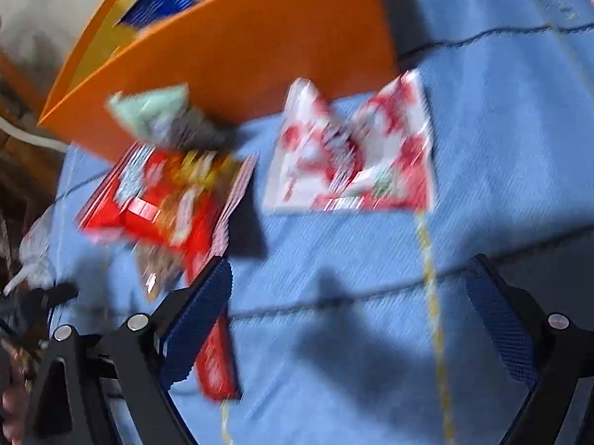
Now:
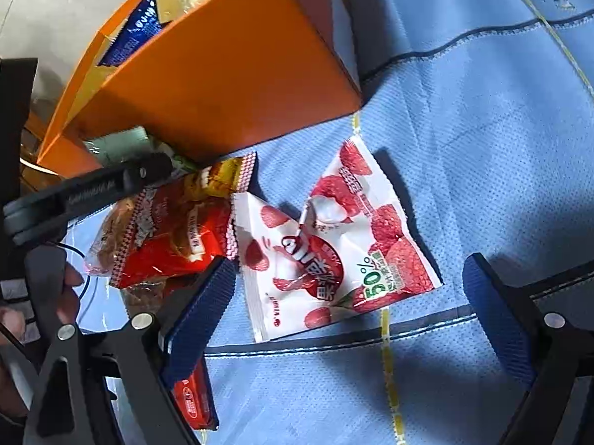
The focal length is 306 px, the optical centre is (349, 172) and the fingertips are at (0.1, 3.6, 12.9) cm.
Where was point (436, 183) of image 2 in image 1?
[468, 147]
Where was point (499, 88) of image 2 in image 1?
[518, 79]
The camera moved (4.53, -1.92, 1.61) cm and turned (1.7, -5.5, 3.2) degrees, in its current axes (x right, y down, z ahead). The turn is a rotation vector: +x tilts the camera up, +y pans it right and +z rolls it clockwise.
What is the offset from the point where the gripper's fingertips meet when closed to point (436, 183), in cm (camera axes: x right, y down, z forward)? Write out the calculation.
Same point in image 1: (468, 147)
Lens distortion: too large to triangulate
Estimated depth ≈ 16.0 cm
Right of the camera = (x - centre x) · depth / focal length = (436 - 349) · 16.0 / 306 = 4.5 cm
Down from the camera = (y - centre y) · depth / focal length = (183 - 172) · 16.0 / 306 = 0.6 cm
Offset = (right, down, depth) - fingertips = (4.5, 0.6, 16.0) - (0.1, 3.6, 12.9) = (4.4, -3.0, 3.1) cm
Between the fingers? no
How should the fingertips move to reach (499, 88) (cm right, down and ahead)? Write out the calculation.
Same point in image 1: (518, 79)
Lens distortion: too large to triangulate
Estimated depth ≈ 16.5 cm
Right of the camera ≈ 9.1 cm
Down from the camera ≈ -5.1 cm
Offset = (right, down, depth) - fingertips = (9.1, -5.1, 16.5) - (0.1, 3.6, 12.9) = (9.0, -8.7, 3.6) cm
Between the fingers? no
